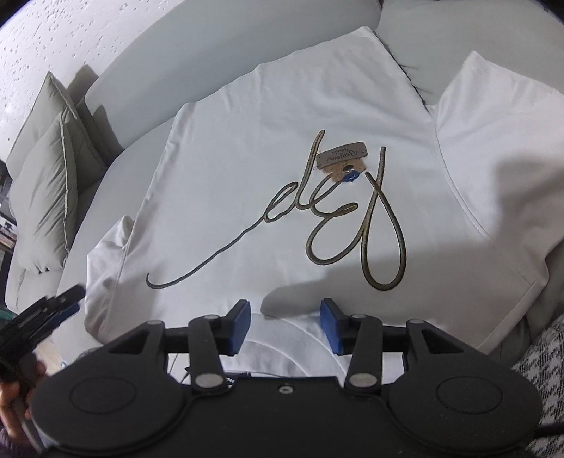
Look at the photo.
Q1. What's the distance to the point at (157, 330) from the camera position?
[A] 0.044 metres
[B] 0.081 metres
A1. [B] 0.081 metres

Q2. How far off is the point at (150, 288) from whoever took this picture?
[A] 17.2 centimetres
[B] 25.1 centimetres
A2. [B] 25.1 centimetres

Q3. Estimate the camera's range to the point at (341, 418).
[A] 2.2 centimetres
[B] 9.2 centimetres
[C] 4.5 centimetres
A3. [C] 4.5 centimetres

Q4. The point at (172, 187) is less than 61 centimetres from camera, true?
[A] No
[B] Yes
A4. [B] Yes

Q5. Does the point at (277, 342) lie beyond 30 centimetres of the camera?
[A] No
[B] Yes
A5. [A] No

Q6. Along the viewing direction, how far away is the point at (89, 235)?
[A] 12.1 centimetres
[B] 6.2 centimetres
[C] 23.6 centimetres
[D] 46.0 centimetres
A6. [D] 46.0 centimetres

